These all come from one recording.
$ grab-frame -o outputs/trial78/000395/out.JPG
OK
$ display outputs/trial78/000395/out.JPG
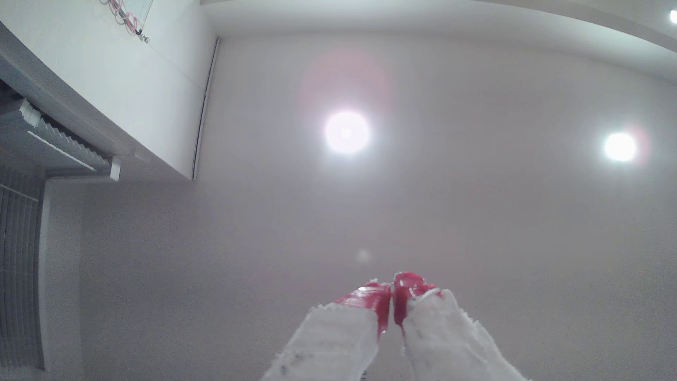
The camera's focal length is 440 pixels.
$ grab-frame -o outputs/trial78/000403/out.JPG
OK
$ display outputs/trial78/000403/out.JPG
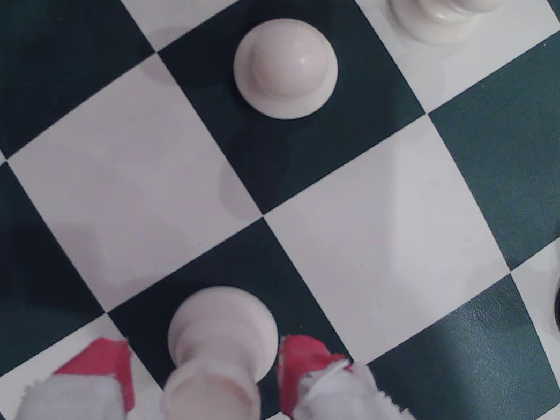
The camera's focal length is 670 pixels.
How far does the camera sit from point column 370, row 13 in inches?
Roughly 4.8 in from the viewpoint.

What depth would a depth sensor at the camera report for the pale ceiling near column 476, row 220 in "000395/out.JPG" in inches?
Around 34.0 in.

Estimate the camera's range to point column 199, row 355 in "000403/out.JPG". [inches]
I'd estimate 4.3 in.

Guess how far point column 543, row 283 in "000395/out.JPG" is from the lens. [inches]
Roughly 32.4 in from the viewpoint.

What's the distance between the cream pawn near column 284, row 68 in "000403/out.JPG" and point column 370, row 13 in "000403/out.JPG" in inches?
Around 1.4 in, point to point.

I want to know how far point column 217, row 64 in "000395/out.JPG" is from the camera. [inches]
Its depth is about 38.8 in.

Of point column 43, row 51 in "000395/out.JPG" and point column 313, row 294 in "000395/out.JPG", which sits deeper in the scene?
The more distant is point column 313, row 294 in "000395/out.JPG".

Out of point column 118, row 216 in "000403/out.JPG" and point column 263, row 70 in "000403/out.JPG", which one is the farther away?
Point column 118, row 216 in "000403/out.JPG" is further away.

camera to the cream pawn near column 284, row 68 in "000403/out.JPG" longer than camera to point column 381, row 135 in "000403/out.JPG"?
nope

